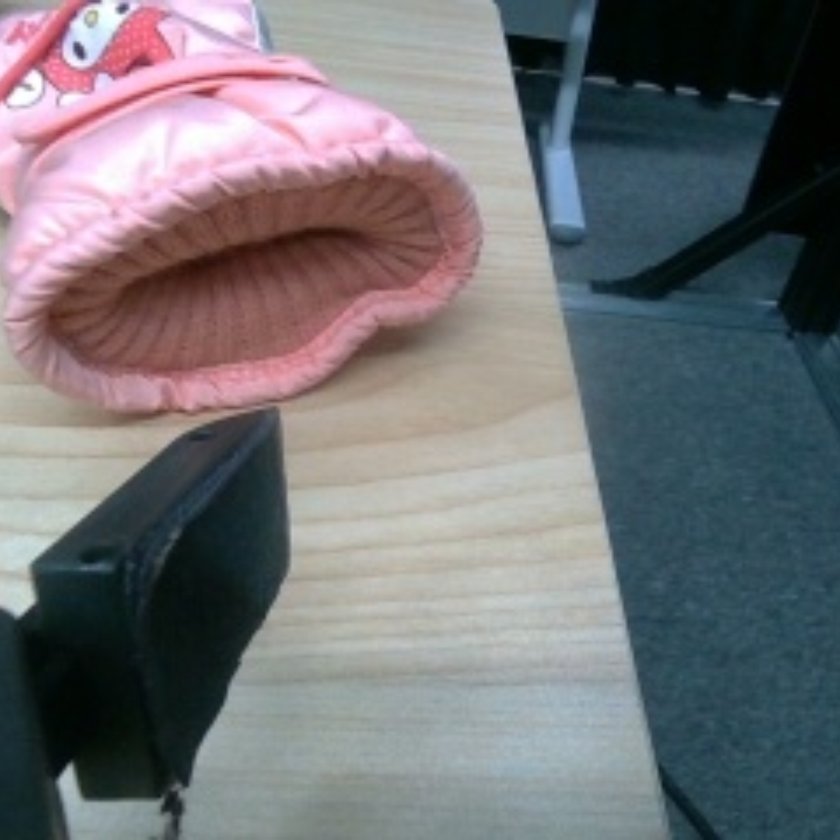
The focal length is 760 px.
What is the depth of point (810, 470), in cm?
108.8
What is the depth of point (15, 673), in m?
0.05
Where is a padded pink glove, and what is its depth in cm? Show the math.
Position in the image: (243, 222)
Edges: (0, 270), (372, 106)
Apparent span = √((372 - 0)² + (270 - 106)²) = 407 px
Physical span ≈ 7.5 cm
Distance from the camera = focal length × physical span / apparent span = 760 × 7.5 / 407 = 14.0 cm
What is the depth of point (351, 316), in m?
0.18
